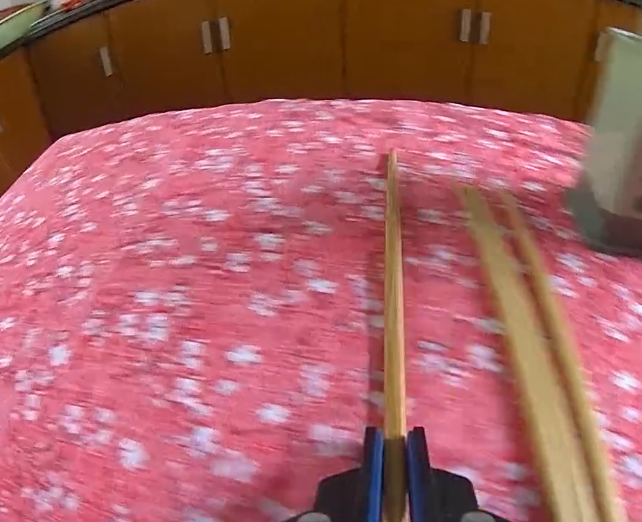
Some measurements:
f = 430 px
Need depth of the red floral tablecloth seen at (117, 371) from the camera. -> 14.7 cm.
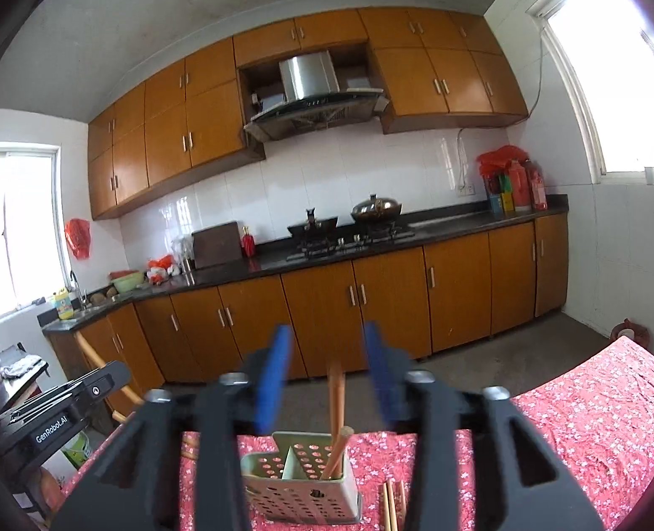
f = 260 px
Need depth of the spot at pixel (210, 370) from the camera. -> 146.3 cm.
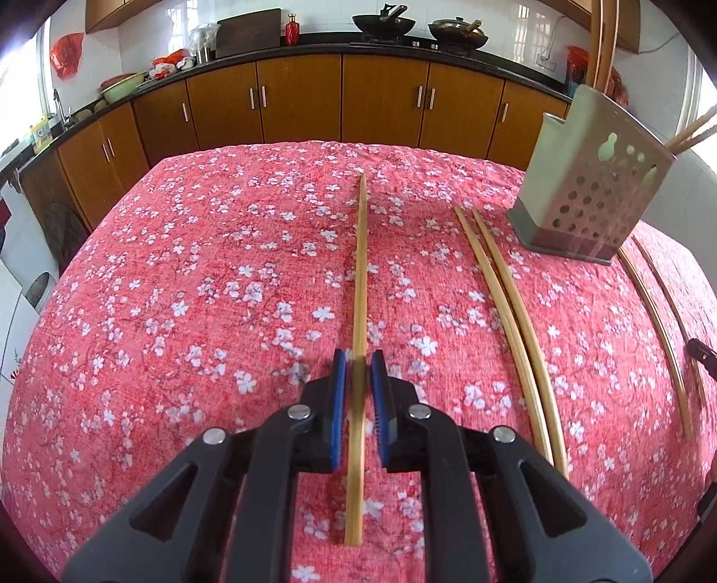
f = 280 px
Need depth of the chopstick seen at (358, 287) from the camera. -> 15.2 cm.
